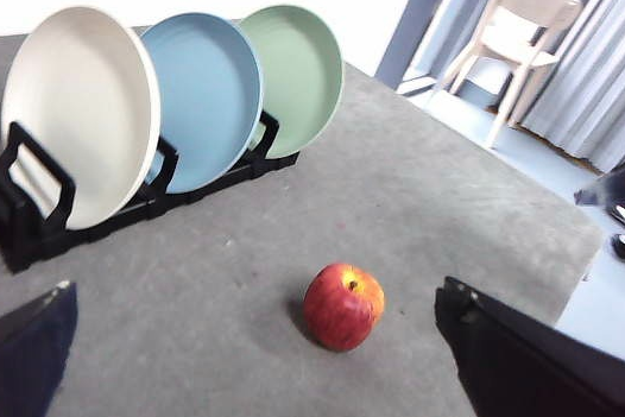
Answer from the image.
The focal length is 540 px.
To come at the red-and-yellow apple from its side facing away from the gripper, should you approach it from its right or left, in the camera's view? right
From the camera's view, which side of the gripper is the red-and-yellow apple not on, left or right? left
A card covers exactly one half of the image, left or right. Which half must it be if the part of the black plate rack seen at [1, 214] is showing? right
